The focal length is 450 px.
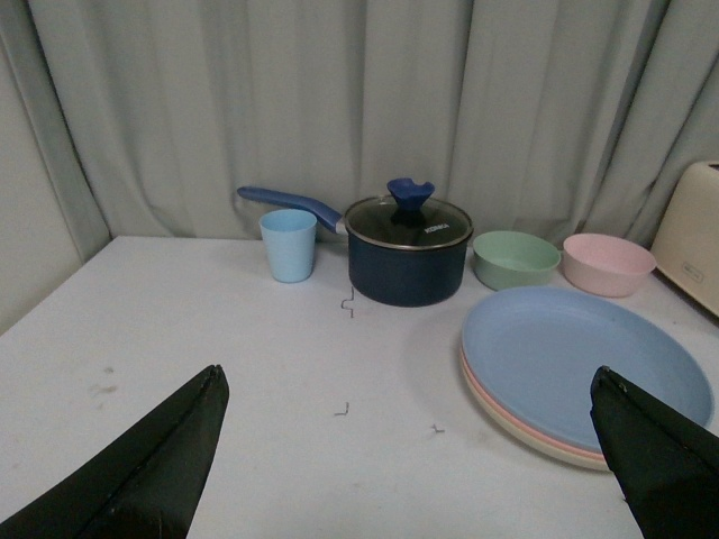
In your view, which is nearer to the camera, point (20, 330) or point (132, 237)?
point (20, 330)

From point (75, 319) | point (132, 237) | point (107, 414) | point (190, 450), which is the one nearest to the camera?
point (190, 450)

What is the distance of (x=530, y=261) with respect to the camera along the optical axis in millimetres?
664

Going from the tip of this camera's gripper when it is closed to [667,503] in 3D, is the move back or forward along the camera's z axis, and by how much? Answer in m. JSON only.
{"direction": "back", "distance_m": 0.023}

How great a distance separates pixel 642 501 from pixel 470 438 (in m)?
0.335

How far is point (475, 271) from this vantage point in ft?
2.163

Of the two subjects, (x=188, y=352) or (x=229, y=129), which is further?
(x=229, y=129)

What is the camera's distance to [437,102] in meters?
0.580

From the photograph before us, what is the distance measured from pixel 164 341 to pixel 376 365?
9.68 inches

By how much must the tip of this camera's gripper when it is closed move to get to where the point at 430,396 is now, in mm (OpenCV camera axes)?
(62, 98, 341)

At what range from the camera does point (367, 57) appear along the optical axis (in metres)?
0.547

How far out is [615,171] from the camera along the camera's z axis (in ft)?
2.080

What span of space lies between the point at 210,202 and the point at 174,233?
9.7cm

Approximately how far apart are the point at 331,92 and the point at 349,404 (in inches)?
15.44

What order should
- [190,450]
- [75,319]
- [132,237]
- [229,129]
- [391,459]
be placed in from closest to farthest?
1. [190,450]
2. [391,459]
3. [75,319]
4. [229,129]
5. [132,237]

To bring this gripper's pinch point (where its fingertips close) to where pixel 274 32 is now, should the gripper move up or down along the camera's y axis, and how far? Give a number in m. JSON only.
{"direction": "up", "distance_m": 0.316}

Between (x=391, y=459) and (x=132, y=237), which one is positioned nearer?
(x=391, y=459)

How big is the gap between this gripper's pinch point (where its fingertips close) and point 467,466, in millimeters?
318

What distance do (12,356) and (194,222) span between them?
30.1 centimetres

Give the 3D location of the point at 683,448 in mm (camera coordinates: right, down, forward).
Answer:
(55, 29, 75)

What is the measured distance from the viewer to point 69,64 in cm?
56.1

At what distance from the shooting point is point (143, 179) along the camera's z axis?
0.666 meters

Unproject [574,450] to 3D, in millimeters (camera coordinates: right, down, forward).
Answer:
(171, 139, 353)

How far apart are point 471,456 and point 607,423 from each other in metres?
0.318

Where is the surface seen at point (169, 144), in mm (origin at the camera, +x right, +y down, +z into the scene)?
(-268, -186, 628)

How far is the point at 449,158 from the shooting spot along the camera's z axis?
2.063 ft

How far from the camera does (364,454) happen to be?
386 mm
